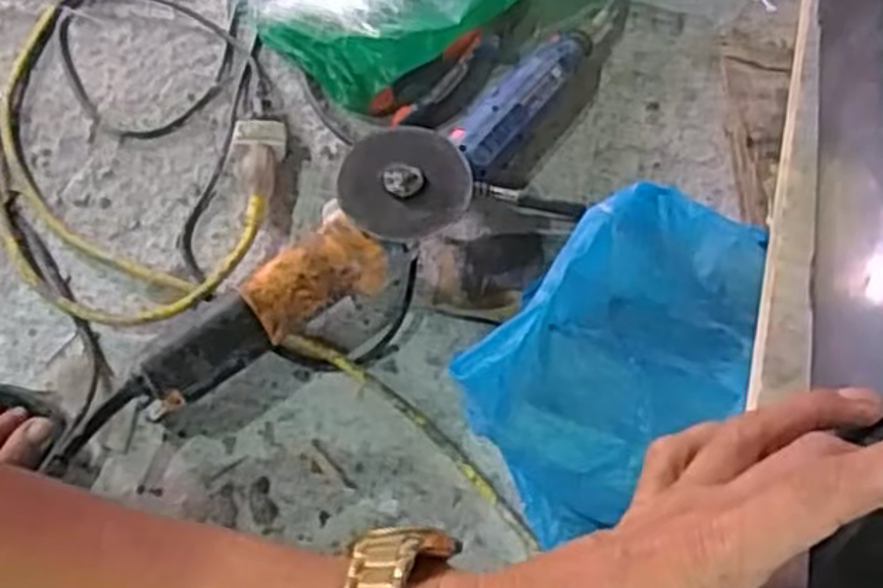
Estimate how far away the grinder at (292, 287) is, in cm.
75.2
